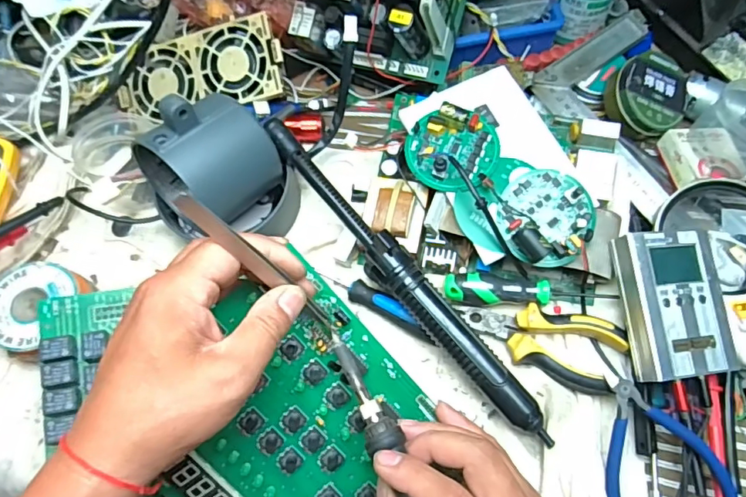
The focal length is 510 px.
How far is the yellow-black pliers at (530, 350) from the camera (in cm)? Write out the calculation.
Edge pixels: (458, 305), (620, 353)
True span across the view ≈ 12.3 cm
Span in pixels = √((620 − 458)² + (353 − 305)²) = 169 px
Distance from the camera = focal length × true span ÷ span in pixels = 510 × 12.3 ÷ 169 = 37.1 cm
